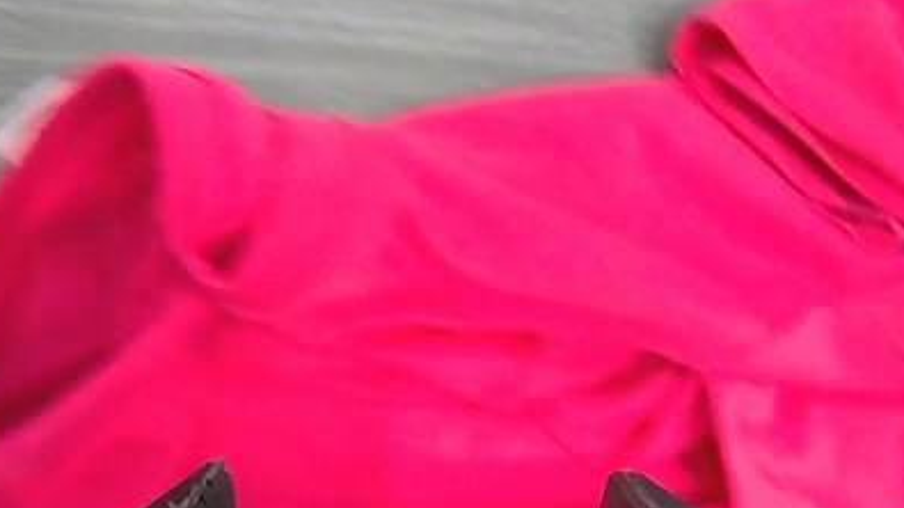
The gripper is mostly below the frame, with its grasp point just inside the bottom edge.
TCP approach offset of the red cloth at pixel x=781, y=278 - 12cm
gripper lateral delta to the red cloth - right: 11cm
